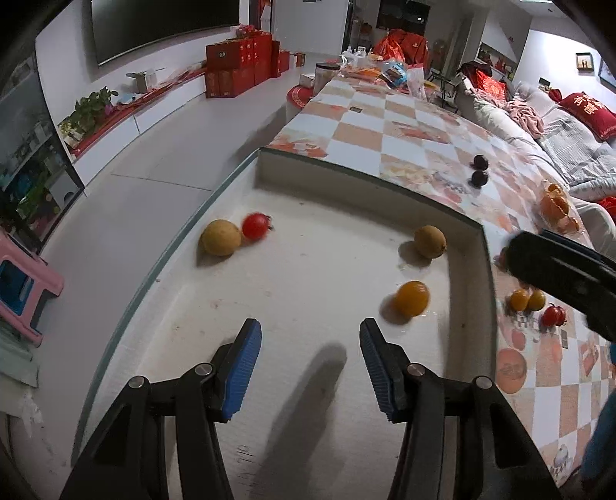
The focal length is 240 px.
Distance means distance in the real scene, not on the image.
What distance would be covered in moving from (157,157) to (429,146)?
1.45 m

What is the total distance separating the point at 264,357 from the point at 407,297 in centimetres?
9.5

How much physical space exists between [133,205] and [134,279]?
1.443 ft

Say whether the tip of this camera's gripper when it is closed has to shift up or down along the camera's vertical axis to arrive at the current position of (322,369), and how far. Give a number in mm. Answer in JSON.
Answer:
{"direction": "down", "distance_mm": 26}

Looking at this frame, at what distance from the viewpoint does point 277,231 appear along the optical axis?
0.587ft

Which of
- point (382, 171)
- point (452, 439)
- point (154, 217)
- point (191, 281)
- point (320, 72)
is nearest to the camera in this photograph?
point (452, 439)

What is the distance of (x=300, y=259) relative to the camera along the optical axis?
0.17 metres

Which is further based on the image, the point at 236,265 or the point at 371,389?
the point at 236,265

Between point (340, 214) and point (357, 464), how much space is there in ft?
0.60

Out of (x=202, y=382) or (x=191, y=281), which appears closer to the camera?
(x=202, y=382)

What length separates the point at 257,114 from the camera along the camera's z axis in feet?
4.74

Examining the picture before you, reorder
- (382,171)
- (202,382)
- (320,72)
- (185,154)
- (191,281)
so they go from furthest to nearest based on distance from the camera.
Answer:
(185,154) > (320,72) > (382,171) > (191,281) > (202,382)

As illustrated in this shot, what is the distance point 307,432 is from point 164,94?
6.745 ft

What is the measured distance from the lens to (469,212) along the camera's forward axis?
0.23 meters

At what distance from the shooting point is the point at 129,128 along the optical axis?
1.06 m

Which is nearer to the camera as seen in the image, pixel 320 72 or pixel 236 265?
pixel 236 265

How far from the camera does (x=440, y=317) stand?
0.15 metres

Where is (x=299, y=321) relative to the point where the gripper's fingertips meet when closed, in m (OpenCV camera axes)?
(-0.006, 0.001, 0.012)

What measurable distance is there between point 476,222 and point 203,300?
0.732 feet

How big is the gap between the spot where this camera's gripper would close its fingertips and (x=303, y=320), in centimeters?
1.3

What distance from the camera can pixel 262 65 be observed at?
1771 millimetres

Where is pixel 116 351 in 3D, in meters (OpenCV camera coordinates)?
(-0.106, 0.048, 0.091)

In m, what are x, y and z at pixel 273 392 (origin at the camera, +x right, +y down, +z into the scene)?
(-0.021, 0.072, 0.117)

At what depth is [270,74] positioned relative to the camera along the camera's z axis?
200.6cm

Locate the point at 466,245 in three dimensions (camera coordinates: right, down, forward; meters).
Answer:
(0.140, -0.016, 0.180)

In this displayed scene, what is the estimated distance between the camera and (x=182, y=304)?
14.0 cm

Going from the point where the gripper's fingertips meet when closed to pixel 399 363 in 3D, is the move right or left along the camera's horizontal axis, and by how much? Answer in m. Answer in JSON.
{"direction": "right", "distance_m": 0.034}
